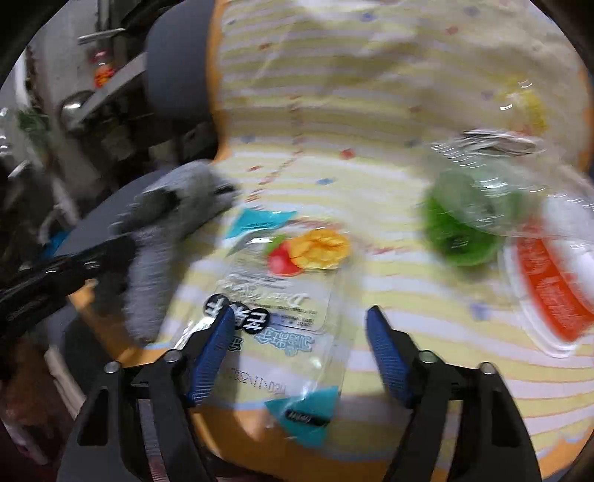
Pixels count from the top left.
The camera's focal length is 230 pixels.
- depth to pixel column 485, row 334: 10 centimetres.
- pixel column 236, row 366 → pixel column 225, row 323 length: 2 centimetres.
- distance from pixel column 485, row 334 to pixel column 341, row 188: 18 centimetres.
